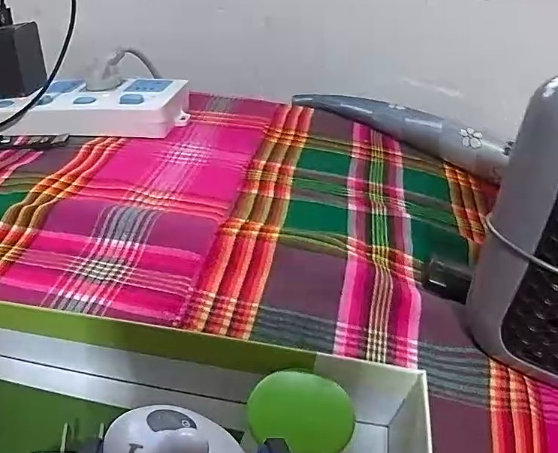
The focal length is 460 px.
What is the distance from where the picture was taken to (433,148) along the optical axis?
354 mm

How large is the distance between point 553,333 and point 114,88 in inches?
13.83

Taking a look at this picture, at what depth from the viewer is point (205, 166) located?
307 mm

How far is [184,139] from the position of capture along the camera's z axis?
34.1cm

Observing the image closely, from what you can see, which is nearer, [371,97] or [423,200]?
[423,200]

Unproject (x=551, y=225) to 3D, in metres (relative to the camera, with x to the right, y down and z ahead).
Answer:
(0.101, -0.007, 0.150)

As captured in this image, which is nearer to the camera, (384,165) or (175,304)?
(175,304)

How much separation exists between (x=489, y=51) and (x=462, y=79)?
0.051 meters

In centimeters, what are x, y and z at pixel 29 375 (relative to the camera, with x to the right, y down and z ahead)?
(-9.7, 5.6, 15.5)

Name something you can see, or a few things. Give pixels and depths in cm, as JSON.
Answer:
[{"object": "green round lid", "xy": [301, 415], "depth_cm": 12.6}]

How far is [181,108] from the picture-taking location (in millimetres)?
368

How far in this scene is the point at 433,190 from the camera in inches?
12.59

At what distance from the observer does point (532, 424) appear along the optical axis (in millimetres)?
167

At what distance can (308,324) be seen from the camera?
0.658 ft

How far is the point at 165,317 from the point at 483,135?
0.276 m

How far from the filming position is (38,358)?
157 mm

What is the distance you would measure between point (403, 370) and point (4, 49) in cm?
37.9
